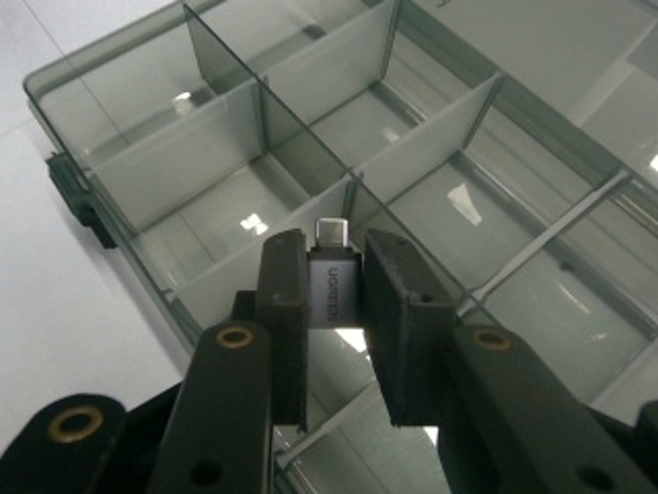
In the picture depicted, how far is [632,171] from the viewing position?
0.136 meters

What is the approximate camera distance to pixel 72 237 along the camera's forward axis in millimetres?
165

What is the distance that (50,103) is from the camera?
144 millimetres

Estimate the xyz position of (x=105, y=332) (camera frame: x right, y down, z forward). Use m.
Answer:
(-0.078, 0.030, 0.151)

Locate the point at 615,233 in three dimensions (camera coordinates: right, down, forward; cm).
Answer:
(10.6, -0.5, 17.4)

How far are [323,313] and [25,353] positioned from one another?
0.117 meters

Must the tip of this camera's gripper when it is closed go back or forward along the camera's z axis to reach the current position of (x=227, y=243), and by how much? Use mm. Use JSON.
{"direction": "forward", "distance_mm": 53}

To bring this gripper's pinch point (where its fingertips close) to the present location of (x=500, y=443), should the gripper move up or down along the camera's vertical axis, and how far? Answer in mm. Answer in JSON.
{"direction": "down", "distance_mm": 17}

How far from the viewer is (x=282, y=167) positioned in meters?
0.179

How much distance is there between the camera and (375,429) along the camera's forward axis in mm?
142

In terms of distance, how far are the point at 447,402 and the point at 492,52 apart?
189mm

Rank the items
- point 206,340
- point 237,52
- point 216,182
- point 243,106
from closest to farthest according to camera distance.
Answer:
point 206,340 → point 243,106 → point 216,182 → point 237,52

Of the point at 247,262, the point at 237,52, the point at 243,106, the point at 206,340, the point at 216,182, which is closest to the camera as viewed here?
the point at 206,340

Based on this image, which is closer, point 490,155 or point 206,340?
point 206,340

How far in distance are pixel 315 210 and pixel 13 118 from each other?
153 mm

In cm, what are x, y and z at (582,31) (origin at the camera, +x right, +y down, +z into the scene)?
(11.9, -10.1, 21.9)

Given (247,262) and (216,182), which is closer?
(247,262)

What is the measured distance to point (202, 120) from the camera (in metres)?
0.142

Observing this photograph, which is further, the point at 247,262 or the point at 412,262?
the point at 247,262

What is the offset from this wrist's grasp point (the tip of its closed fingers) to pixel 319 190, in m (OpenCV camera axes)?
(-0.003, -0.027, 0.049)

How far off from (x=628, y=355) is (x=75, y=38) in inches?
10.51

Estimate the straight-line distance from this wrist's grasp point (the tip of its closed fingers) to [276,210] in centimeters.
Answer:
6.6

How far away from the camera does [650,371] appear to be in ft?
0.510

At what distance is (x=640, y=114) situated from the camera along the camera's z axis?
0.657 feet

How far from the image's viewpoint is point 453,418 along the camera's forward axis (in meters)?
0.068

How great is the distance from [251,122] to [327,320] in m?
0.091

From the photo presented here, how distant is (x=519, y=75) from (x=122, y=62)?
16.8 cm
